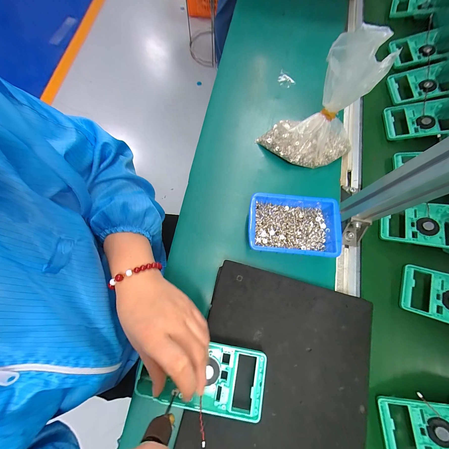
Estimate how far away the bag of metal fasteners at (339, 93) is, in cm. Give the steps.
Opposite edges: (392, 31), (289, 162)
True size ≈ 28.0 cm
Size in pixels = sqrt((392 - 289)^2 + (162 - 31)^2) = 167 px
Focal length ≈ 200 px
Depth = focal length * true size / size in pixels = 200 * 28.0 / 167 = 33.5 cm
